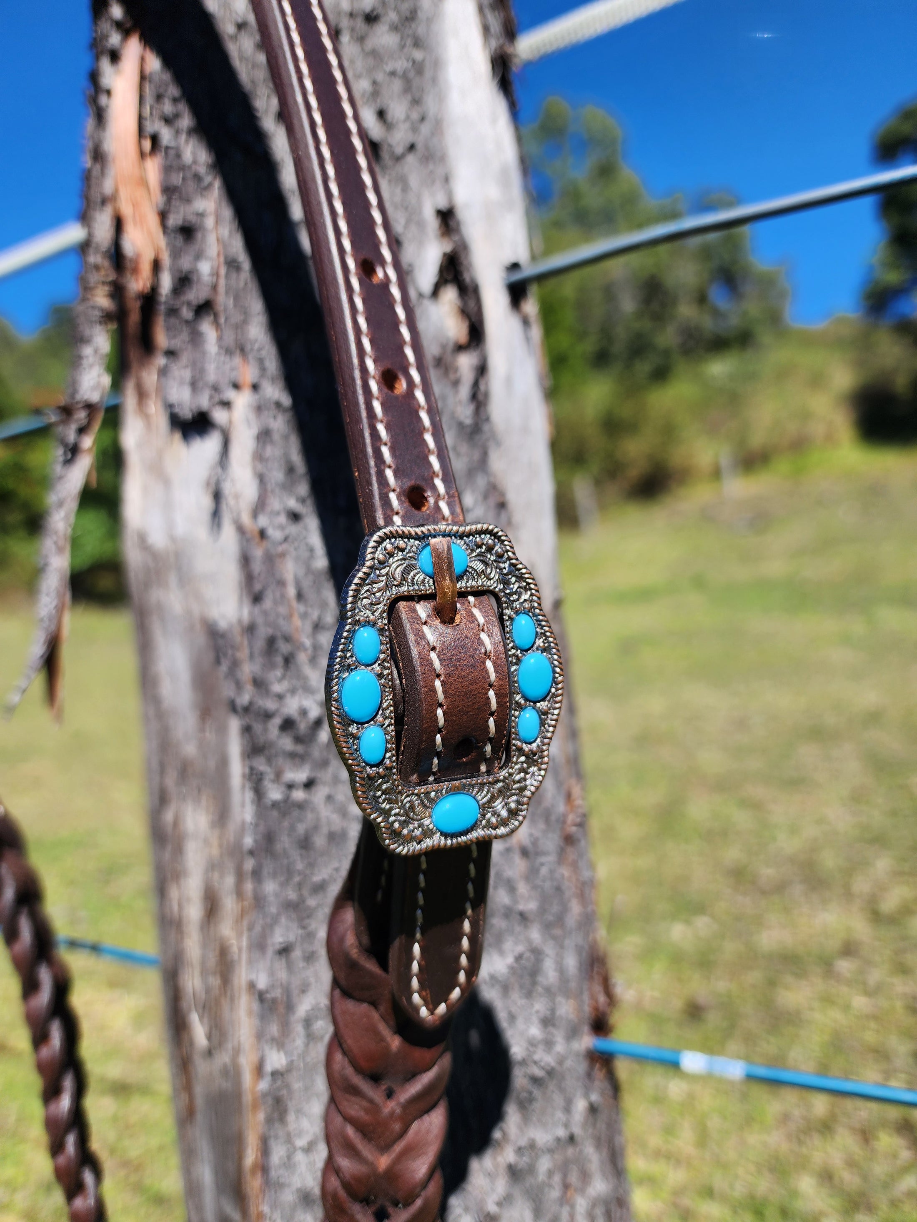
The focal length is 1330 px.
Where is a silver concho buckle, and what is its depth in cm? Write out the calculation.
Pixel: (377, 702)
Opposite edges: (435, 526), (443, 846)
Size in the image = √((443 − 435)² + (846 − 526)²) = 320 px
Physical size ≈ 5.4 cm
Depth = focal length × physical size ÷ size in the image = 1330 × 5.4 ÷ 320 = 22.4 cm
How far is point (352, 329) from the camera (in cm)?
24.3
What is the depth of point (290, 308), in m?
0.303
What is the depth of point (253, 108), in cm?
30.2
